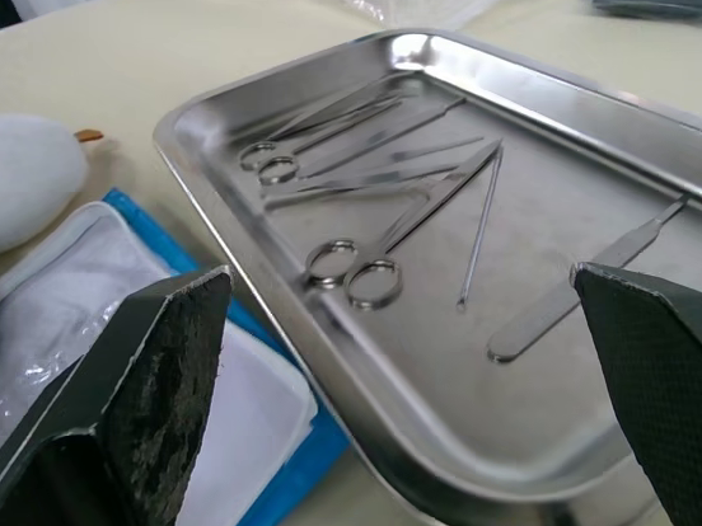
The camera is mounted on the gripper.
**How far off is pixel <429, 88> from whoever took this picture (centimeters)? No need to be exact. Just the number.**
31

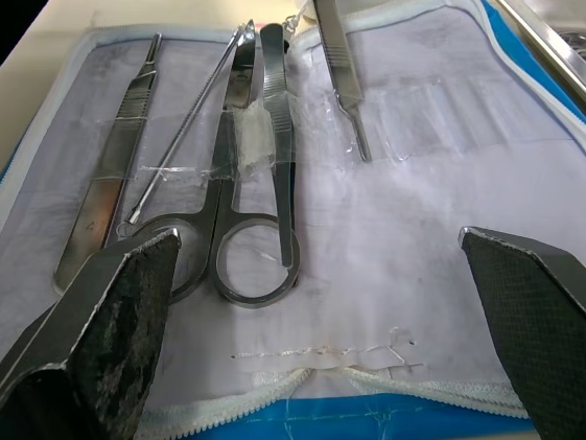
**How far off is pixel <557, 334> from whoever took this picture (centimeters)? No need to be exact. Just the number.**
7

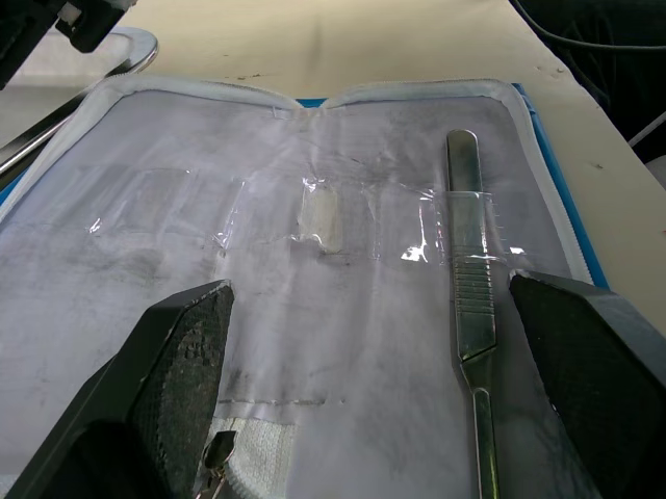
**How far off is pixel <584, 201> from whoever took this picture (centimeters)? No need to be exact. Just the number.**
13

